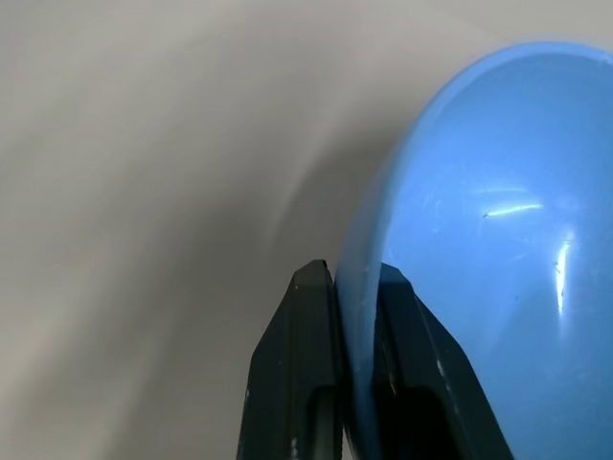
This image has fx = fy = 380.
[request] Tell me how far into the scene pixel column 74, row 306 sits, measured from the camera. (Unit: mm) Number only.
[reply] 113
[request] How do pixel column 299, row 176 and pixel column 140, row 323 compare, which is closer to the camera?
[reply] pixel column 140, row 323
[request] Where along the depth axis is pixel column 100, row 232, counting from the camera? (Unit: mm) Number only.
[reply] 123
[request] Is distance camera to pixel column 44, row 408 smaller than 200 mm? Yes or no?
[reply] Yes.
